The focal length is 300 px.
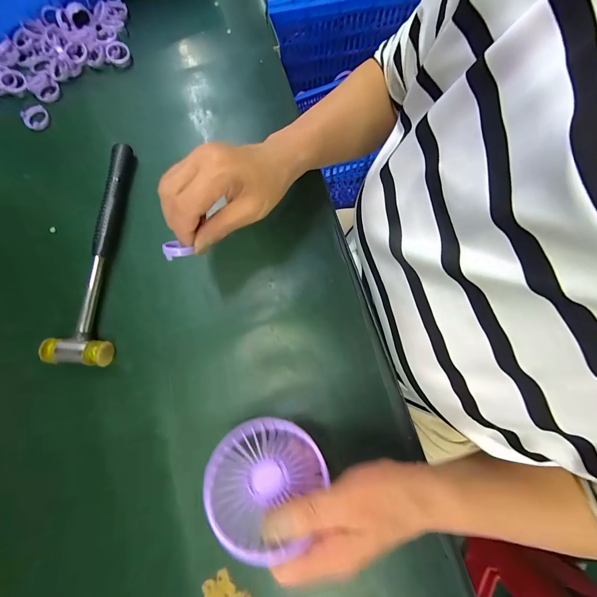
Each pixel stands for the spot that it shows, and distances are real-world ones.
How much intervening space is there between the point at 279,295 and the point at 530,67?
0.794ft

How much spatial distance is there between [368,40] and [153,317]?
1.10 metres

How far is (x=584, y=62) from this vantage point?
0.428 ft

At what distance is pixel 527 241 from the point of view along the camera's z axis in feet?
0.50

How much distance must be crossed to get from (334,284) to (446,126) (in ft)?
0.56

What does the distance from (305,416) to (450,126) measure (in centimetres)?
25.9

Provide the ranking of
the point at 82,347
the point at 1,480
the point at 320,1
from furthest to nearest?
the point at 320,1 > the point at 1,480 > the point at 82,347

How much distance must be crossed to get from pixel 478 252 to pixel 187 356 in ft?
0.87

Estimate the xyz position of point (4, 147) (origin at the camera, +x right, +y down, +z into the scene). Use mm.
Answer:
(-378, -194, 383)

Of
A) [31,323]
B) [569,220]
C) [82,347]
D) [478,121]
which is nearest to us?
[569,220]

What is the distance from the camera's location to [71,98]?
36.1 cm

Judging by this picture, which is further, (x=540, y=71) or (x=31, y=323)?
(x=31, y=323)

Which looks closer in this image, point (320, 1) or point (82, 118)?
point (82, 118)

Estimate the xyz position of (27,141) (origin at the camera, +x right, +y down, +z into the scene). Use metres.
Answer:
(-0.352, -0.204, 0.387)

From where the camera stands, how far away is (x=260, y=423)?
25.1 centimetres

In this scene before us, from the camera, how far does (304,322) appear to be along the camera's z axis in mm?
314

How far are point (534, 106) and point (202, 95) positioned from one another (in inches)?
13.71

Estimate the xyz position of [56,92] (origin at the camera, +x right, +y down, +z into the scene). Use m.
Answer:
(-0.288, -0.245, 0.356)

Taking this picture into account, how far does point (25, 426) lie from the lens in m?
0.35

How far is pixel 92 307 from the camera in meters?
0.30

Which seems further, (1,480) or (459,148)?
(1,480)

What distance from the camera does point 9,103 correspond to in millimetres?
360

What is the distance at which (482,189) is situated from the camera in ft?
0.55
